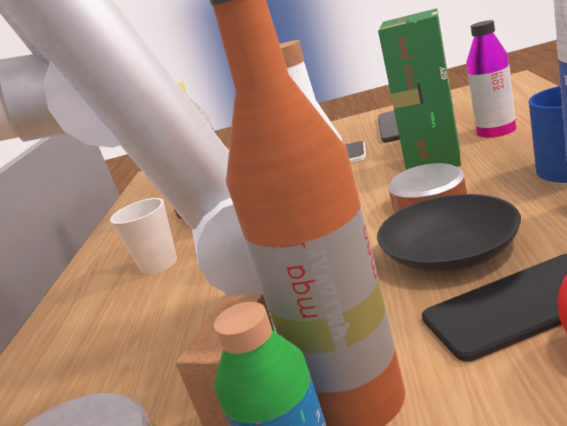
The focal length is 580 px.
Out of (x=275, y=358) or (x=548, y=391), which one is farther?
(x=548, y=391)

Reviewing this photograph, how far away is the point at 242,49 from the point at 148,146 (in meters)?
0.126

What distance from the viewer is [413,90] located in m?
0.716

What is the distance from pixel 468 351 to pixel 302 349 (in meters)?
0.135

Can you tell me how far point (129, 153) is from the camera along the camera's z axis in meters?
0.418

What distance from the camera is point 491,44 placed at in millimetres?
759

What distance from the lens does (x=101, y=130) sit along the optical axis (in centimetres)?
41.0

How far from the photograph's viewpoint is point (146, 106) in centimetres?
39.3

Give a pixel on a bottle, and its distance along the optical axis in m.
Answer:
(490,82), 0.770 m

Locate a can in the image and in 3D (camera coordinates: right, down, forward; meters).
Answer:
(425,184), at (0.157, -0.032, 0.638)

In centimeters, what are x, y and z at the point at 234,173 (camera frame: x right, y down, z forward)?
(-2.8, -2.3, 33.2)

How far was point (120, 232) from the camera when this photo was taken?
0.680m

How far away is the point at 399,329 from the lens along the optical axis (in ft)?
1.567

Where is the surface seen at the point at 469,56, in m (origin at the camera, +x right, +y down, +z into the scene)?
(0.251, -0.212, 0.781)

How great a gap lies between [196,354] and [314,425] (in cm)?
8.6

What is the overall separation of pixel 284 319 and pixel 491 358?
0.165m

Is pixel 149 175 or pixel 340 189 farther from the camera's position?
pixel 149 175

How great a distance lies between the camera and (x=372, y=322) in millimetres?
365

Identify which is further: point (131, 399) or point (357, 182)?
point (357, 182)
